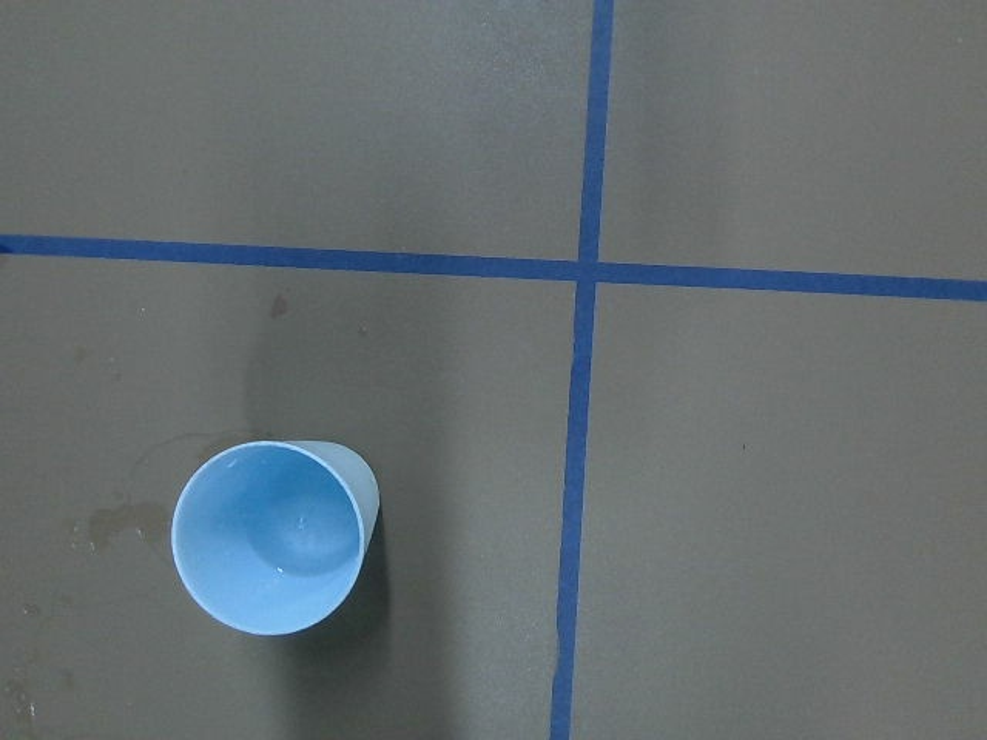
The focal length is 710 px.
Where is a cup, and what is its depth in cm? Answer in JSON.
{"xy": [272, 524], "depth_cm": 35.2}
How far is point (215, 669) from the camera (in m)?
0.37
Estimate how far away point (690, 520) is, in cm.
35.7
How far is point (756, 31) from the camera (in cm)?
35.1
